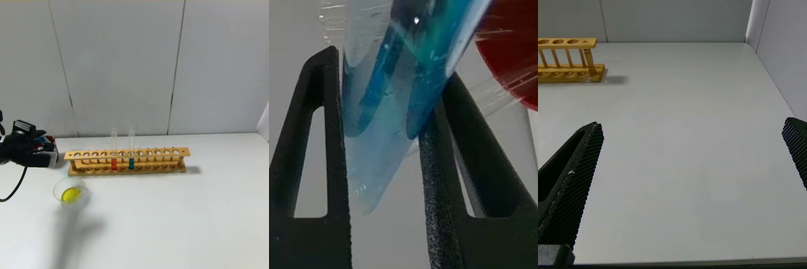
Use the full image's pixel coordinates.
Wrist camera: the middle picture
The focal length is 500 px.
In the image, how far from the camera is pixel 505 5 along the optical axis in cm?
27.4

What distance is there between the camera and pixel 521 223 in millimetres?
83

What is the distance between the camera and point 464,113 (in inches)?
4.25

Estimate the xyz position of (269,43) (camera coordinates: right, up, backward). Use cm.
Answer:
(-9.7, 6.5, -34.2)

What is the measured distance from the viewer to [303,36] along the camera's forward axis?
1.154ft

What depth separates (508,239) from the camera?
81mm

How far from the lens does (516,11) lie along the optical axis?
0.278 metres

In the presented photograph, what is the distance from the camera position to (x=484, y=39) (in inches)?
11.03

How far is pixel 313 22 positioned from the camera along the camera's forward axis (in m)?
0.351

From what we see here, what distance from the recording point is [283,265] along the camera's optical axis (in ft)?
0.245
